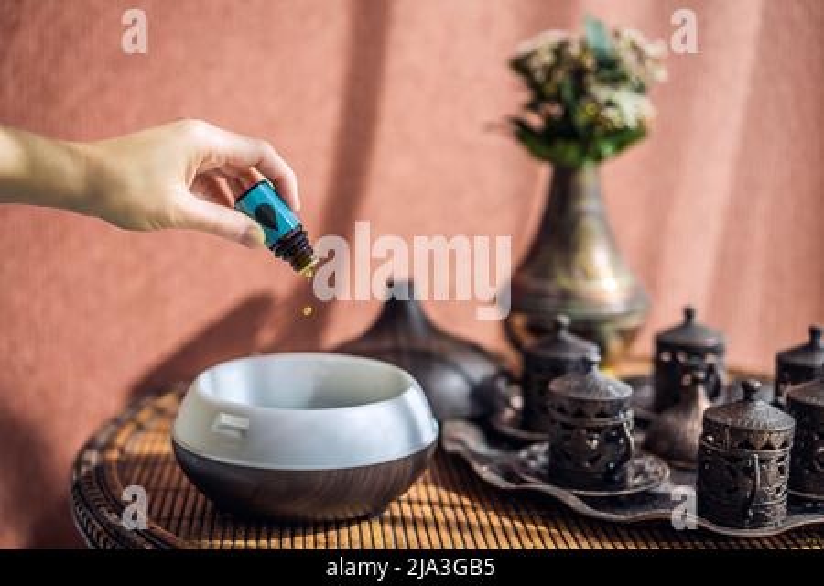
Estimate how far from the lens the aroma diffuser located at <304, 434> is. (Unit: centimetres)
About 95.6 centimetres.
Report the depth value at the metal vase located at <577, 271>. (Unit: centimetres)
About 127.7 centimetres.
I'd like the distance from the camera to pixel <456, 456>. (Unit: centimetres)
About 113.4 centimetres.
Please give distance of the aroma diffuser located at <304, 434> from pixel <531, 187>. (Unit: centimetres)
About 54.7 centimetres.
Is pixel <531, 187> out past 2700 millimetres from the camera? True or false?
False.
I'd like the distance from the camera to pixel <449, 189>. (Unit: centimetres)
About 140.3 centimetres.
